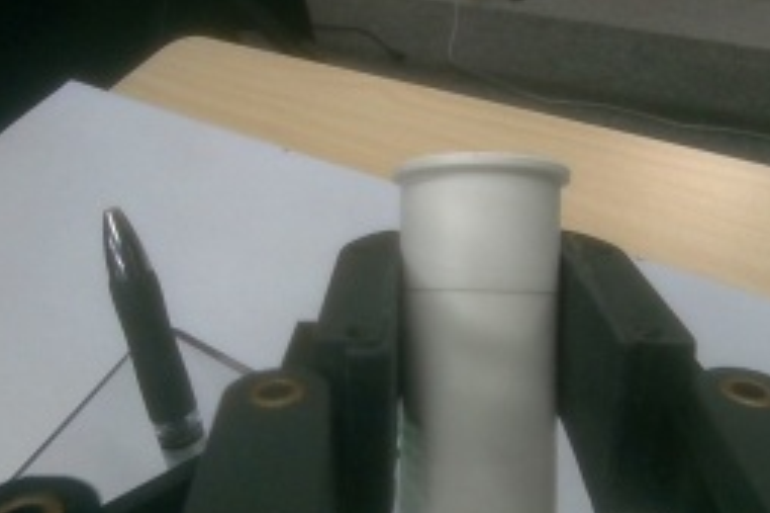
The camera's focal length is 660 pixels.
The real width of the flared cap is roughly nineteen millimetres.
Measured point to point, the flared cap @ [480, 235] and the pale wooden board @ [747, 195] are two hundred ninety-seven millimetres apart.
